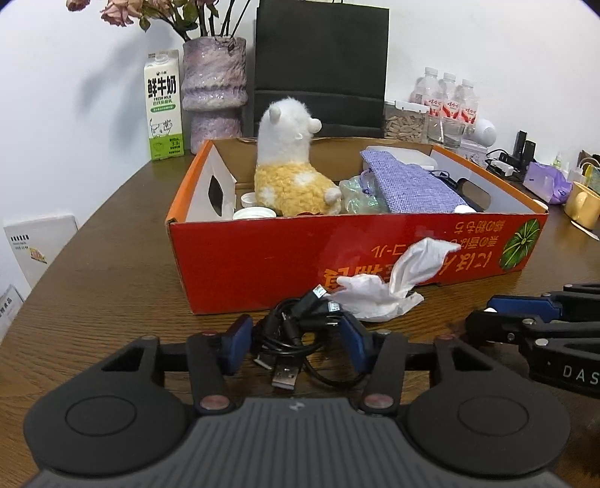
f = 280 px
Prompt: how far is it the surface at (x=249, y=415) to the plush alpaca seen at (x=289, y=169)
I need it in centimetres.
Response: 23.4

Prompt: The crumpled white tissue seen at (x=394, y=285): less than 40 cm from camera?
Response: Yes

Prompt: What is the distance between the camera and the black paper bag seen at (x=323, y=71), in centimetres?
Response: 45.2

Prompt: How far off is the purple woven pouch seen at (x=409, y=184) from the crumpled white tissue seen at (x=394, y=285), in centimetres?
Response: 12.9

